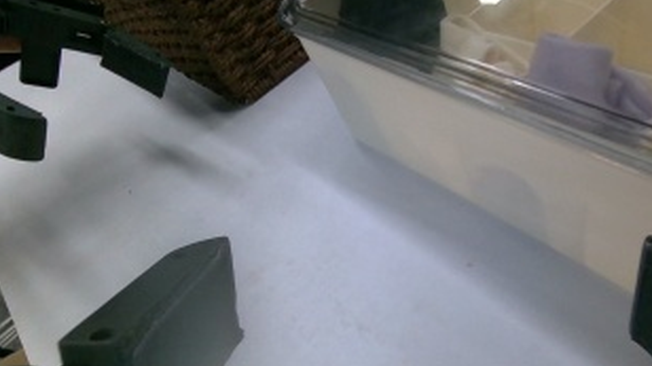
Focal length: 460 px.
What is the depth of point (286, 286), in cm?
22.3
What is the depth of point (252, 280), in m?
0.231
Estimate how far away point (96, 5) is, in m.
0.280
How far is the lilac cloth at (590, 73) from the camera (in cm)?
17.6
